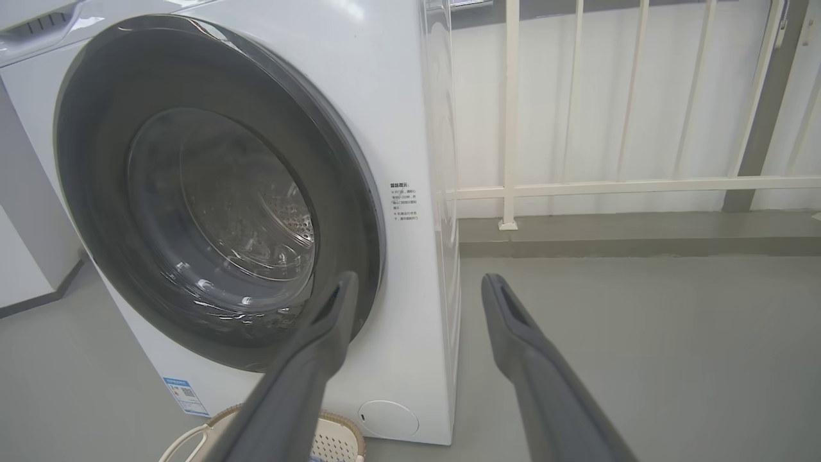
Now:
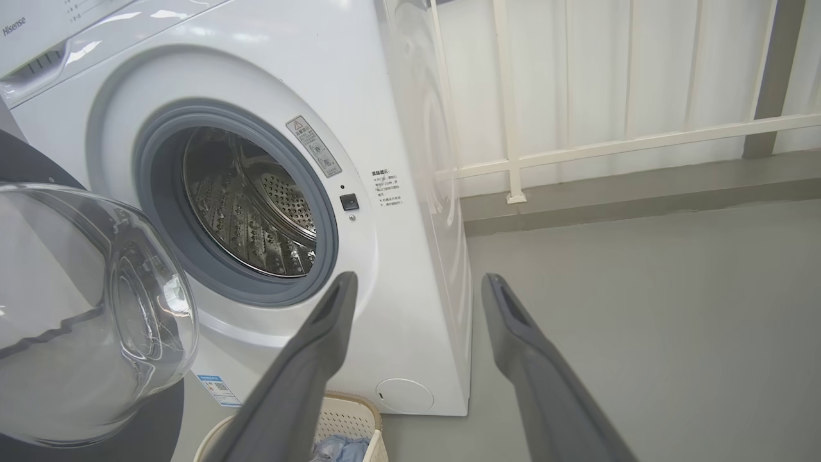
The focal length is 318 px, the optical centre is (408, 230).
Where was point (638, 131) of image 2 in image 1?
[629, 174]
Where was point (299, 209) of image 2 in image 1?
[292, 212]
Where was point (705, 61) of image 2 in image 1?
[697, 116]
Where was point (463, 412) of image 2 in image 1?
[447, 440]
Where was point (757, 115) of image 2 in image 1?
[740, 173]
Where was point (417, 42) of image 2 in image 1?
[444, 61]
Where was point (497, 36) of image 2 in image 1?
[506, 68]
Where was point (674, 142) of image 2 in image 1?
[661, 189]
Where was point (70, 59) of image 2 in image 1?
[77, 25]
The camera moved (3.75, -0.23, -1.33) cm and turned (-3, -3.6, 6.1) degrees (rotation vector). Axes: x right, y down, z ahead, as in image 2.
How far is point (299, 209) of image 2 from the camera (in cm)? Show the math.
In image 1: (292, 212)
Lens distortion: small
Without the rotation = (292, 212) rotated by (3, 3.6, -6.1) degrees = (312, 207)
Shift in x = 312 - 299 = 13 px
Pixels from centre = 312 - 408 = -96 px
Depth = (focal length * move right - pixels from centre * move ahead) / shift = (318 * 3.75 - (-96) * (-1.33)) / 13 = (1192.5 - 127.68) / 13 = 1064.82 / 13 = 81.9 cm
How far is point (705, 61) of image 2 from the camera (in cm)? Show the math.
In image 1: (697, 116)
Lens distortion: too large to triangulate
Depth by eye: about 89.6 cm
